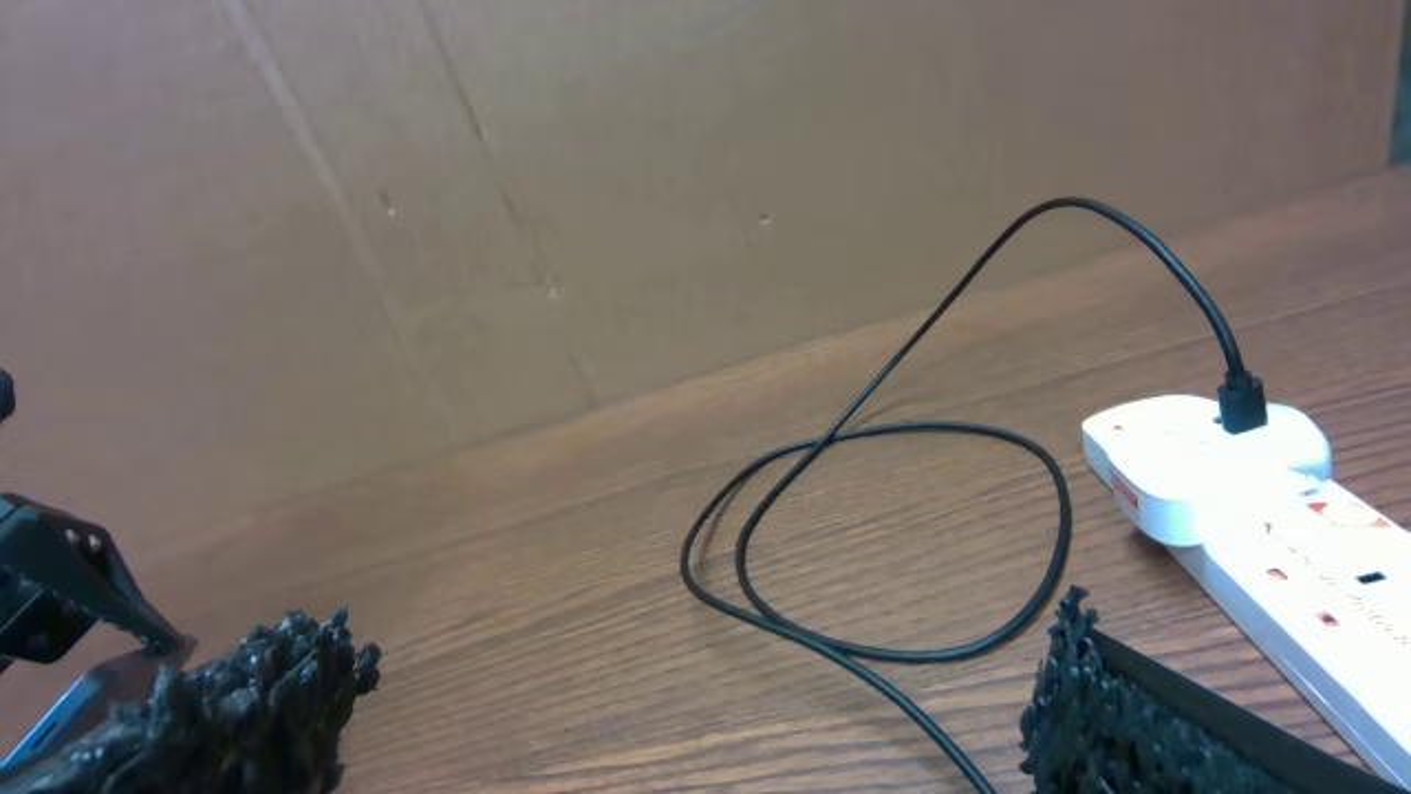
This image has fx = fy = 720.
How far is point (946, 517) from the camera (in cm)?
37.0
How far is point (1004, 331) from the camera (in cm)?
51.8
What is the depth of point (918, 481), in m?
0.403
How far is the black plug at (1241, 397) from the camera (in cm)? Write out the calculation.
Real size: about 2.1 cm
Endpoints: (1239, 374), (1245, 429)
Size in the image = sqrt((1245 - 1239)^2 + (429 - 374)^2) = 55 px
Distance = focal length * real size / size in the image = 720 * 2.1 / 55 = 27.5 cm
